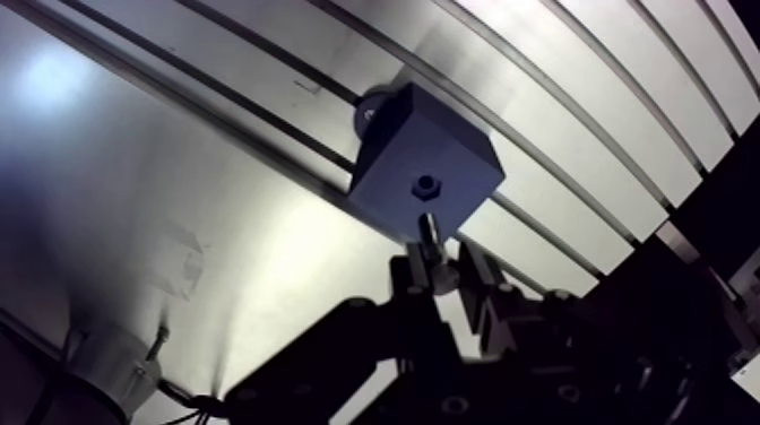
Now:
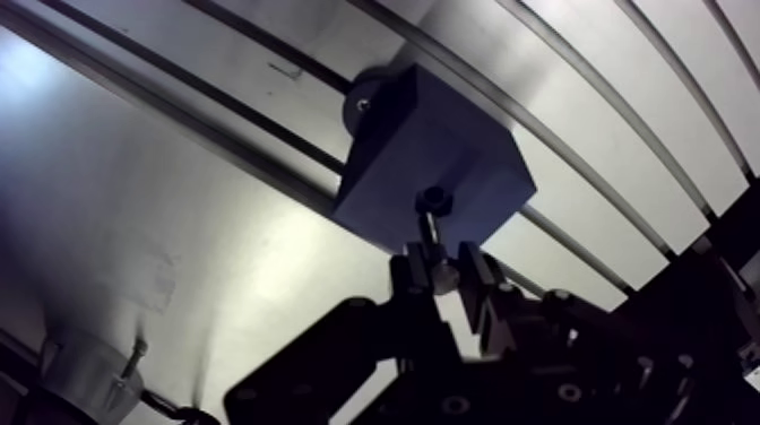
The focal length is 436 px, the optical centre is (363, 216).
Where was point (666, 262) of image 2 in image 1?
[631, 249]
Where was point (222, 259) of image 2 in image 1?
[246, 246]
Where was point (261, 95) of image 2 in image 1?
[287, 106]
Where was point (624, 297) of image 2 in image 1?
[596, 282]
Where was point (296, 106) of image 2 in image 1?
[316, 116]
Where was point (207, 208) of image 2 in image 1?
[236, 201]
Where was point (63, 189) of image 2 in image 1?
[104, 184]
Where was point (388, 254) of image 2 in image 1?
[389, 240]
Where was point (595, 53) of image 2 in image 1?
[557, 72]
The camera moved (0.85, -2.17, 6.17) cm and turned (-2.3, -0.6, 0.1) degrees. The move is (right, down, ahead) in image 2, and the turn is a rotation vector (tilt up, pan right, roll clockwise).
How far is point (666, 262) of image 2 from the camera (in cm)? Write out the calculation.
Same point in image 1: (631, 249)
Lens distortion: too large to triangulate
Depth ≈ 30.3 cm
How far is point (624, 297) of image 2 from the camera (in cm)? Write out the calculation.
Same point in image 1: (596, 282)
Lens distortion: too large to triangulate
Depth ≈ 33.0 cm
